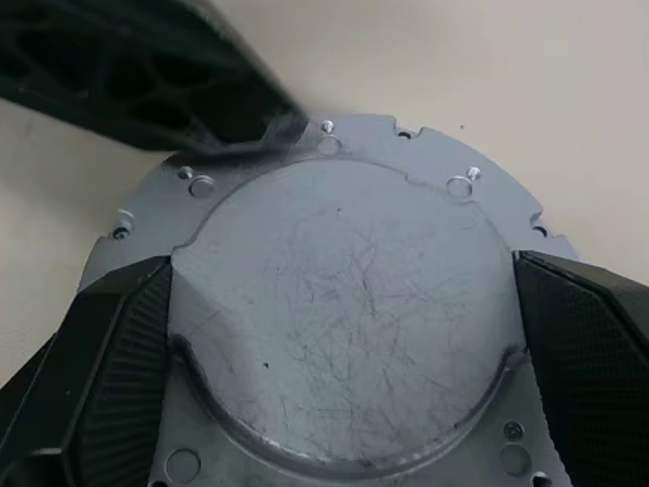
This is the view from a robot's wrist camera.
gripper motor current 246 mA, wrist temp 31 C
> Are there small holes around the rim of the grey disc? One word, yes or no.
Yes
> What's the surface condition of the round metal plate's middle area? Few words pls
scratched and scuffed
> how far is the surface at (182, 101) from the surface at (540, 481) in real life
I need it in centimetres.
7.9 cm
> How far from the surface at (594, 273) is the surface at (200, 381) (centimetres)?
5.9 cm
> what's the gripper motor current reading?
The gripper motor current is 246 mA.
> What's the spatial distance between the surface at (642, 400) and the point @ (346, 327) (centimetres)?
4.1 cm
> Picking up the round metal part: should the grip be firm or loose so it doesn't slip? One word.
Firm
